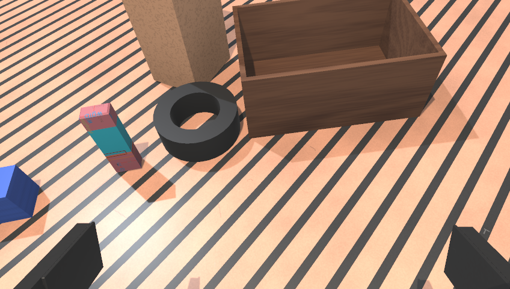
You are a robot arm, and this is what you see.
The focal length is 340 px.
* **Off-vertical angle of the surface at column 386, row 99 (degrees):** 0
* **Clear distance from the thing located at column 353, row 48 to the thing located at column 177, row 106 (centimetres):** 0.5
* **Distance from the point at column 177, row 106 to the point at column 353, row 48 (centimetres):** 14.4
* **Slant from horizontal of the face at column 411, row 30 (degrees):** 90
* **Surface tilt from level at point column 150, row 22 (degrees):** 90
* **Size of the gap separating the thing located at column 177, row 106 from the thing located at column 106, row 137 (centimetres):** 1.6
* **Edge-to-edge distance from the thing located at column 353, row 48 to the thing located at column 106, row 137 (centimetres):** 7.0
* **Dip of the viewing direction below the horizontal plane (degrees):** 52
